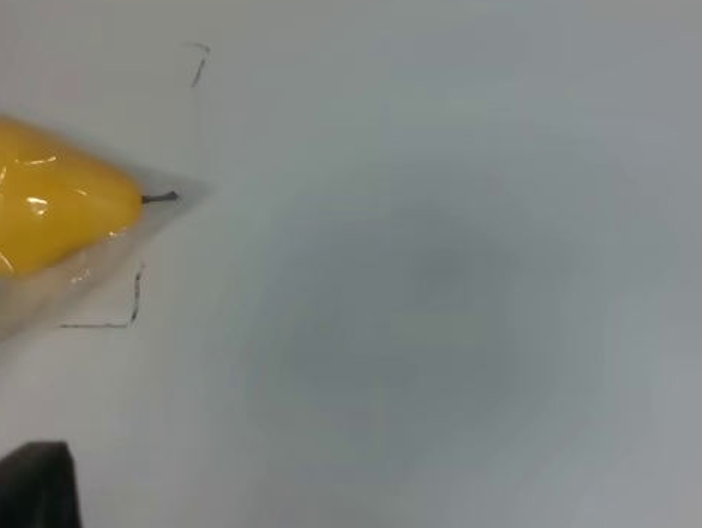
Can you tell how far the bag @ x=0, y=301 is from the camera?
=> 47.5 centimetres
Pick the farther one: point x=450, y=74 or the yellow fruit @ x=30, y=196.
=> Point x=450, y=74
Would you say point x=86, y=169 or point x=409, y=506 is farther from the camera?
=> Point x=86, y=169
